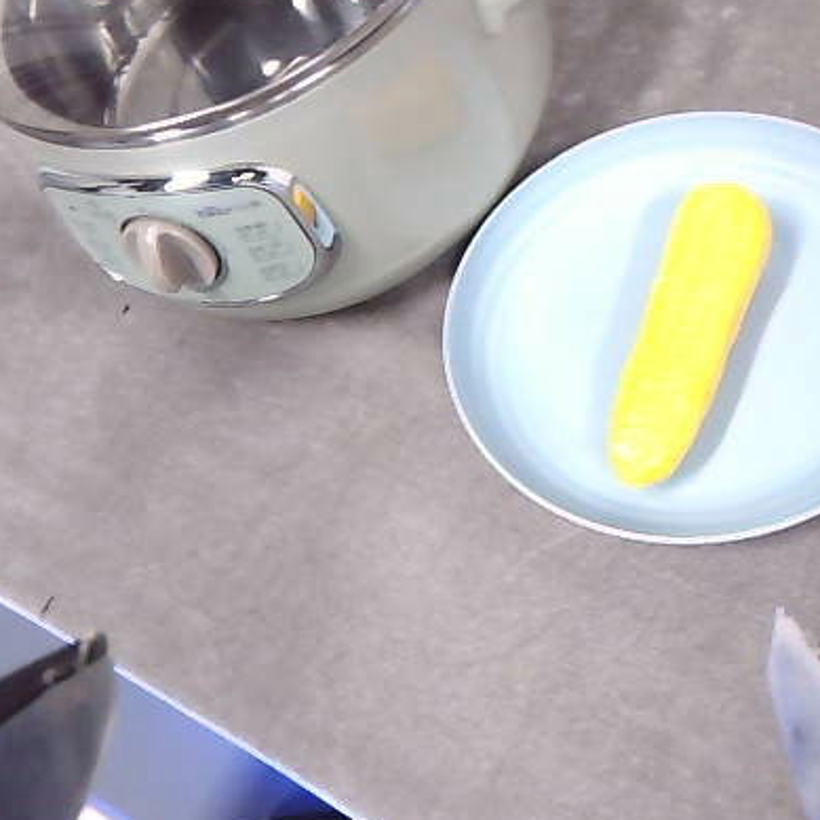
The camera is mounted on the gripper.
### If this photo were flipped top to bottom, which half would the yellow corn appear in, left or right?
right

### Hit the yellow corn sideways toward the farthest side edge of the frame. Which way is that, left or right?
left

